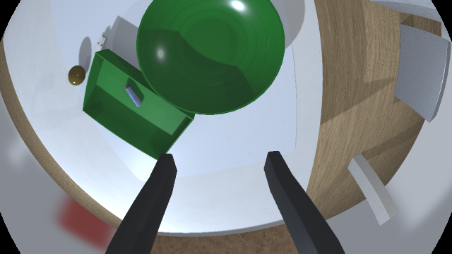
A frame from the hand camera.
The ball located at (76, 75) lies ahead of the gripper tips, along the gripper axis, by 12.8cm.
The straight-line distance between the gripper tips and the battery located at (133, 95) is 21.0cm.
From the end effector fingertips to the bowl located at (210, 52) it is 16.7cm.
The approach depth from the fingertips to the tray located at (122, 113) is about 15.9cm.
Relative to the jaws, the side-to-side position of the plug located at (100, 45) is 19.8cm left.
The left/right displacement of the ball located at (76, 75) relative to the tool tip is 25.9cm left.
